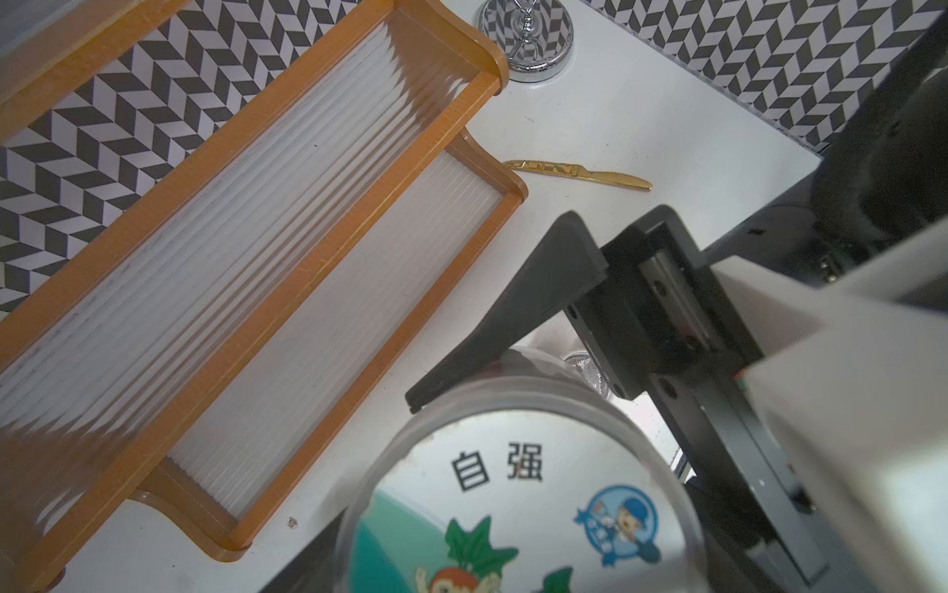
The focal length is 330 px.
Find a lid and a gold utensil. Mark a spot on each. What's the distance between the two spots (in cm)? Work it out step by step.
Lid: at (528, 25), depth ≈ 48.6 cm
Gold utensil: at (561, 169), depth ≈ 46.2 cm
Difference in the image plane ≈ 21.3 cm
Depth difference = 48.6 − 46.2 = 2.4 cm
Distance = √(difference in the image plane² + depth difference²) = √(21.3² + 2.4²) = 21.4 cm
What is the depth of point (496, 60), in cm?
29.2
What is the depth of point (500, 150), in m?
0.467
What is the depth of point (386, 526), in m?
0.063
